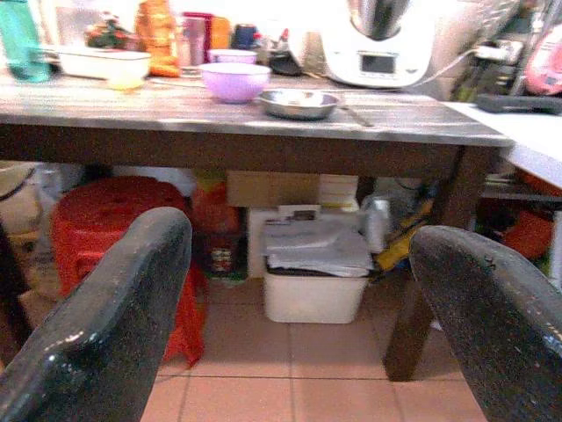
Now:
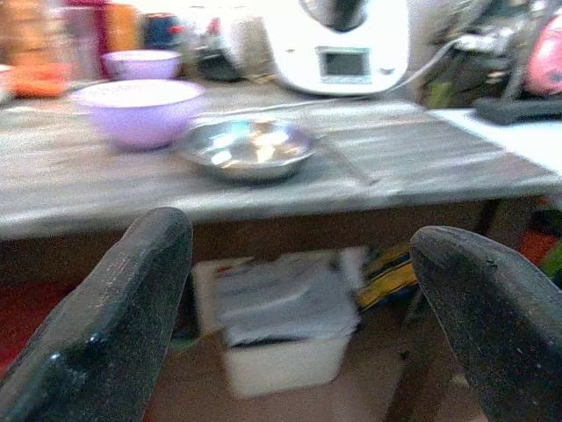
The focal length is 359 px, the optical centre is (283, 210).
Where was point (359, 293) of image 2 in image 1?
[381, 256]
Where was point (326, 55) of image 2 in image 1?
[363, 57]
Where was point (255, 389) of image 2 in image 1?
[286, 318]
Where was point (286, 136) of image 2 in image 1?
[322, 100]
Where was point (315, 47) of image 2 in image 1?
[356, 50]
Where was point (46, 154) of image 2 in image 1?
[177, 100]
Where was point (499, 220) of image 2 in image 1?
[464, 166]
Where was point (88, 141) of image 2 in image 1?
[199, 97]
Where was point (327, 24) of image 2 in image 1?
[368, 34]
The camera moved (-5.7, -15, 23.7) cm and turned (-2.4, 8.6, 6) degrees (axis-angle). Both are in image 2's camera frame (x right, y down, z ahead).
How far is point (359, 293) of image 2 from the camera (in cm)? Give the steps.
Match in image 1: (381, 256)
Lens distortion: small
Corrected for the turn = (381, 256) rotated by (2.4, -8.6, -6) degrees = (328, 232)
Disparity in y = 232 − 293 = -61 px
Pixels from centre = 232 − 210 = 22 px
Depth = (focal length × move down − pixels from centre × move ahead) ÷ disparity = (359 × (-15) − 22 × 23.7) ÷ (-61) = (-5385 − 521.4) ÷ (-61) = -5906.4 ÷ (-61) = 96.8 cm
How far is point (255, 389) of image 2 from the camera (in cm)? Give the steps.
Match in image 1: (286, 318)
Lens distortion: small
Corrected for the turn = (286, 318) rotated by (2.4, -8.6, -6) degrees = (243, 304)
Disparity in y = 304 − 389 = -85 px
Pixels from centre = 304 − 210 = 94 px
Depth = (focal length × move down − pixels from centre × move ahead) ÷ disparity = (359 × (-15) − 94 × 23.7) ÷ (-85) = (-5385 − 2227.8) ÷ (-85) = -7612.8 ÷ (-85) = 89.6 cm
